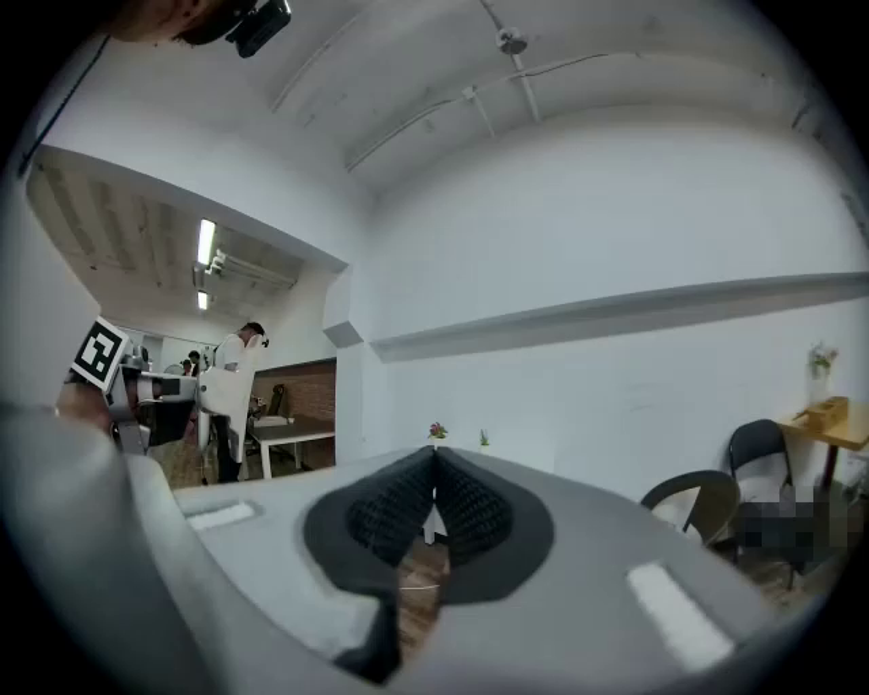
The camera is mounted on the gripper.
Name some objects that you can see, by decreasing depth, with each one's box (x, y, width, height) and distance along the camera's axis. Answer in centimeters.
1. black chair: [266, 384, 19, 33]; 268.9 cm
2. wooden table: [248, 417, 87, 62]; 163.6 cm

